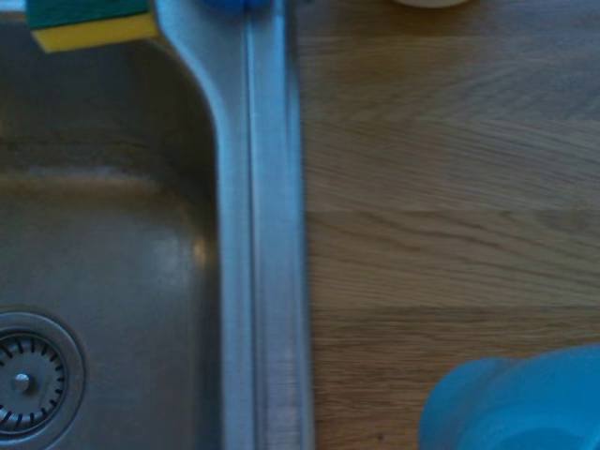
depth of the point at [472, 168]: 29.2 centimetres
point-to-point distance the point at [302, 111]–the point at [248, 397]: 14.6 centimetres
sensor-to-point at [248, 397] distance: 25.4 centimetres
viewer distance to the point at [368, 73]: 30.2 centimetres
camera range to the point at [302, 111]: 29.6 centimetres
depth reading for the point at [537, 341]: 27.6 centimetres
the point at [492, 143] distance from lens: 29.5 centimetres
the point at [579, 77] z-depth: 30.5 centimetres
